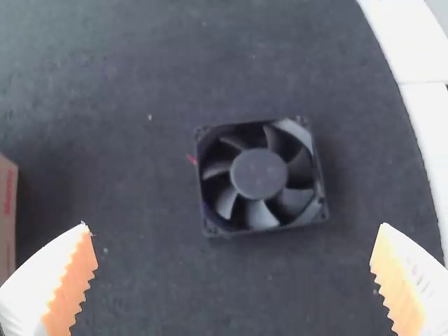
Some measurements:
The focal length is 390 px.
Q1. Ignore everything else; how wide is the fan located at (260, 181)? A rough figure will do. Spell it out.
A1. nine centimetres

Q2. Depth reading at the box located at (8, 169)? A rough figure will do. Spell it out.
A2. thirty centimetres

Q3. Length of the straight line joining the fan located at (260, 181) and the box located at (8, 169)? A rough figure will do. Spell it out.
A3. twenty-three centimetres

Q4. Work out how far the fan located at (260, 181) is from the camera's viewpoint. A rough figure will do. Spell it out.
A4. twenty-nine centimetres

